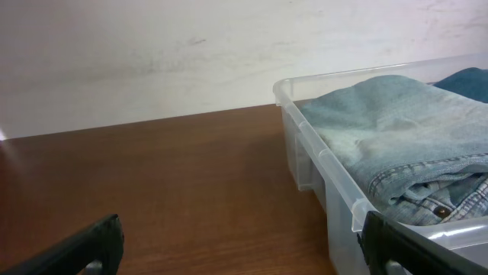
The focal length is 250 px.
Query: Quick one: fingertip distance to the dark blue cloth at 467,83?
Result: 41.1 cm
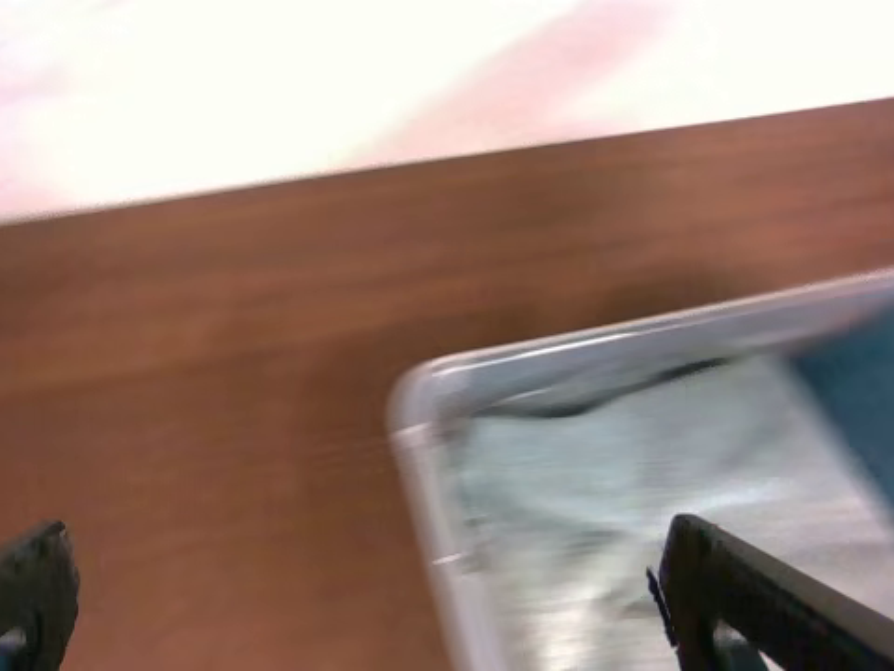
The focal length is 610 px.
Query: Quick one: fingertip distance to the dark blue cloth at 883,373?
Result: 35.0 cm
